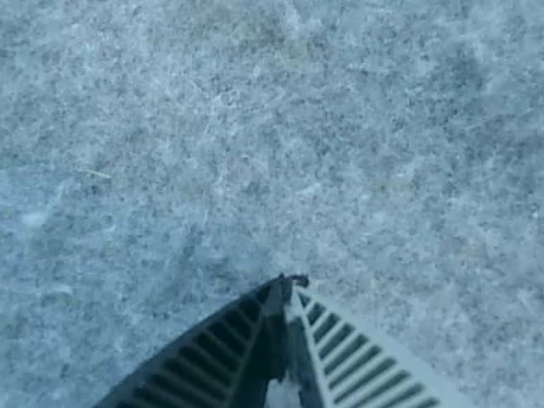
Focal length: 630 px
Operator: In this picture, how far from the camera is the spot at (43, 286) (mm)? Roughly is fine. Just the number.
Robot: 144
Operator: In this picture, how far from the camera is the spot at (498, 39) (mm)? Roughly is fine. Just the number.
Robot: 134
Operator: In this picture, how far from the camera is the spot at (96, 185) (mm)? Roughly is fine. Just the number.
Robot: 144
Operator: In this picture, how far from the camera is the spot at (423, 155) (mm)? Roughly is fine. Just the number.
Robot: 134
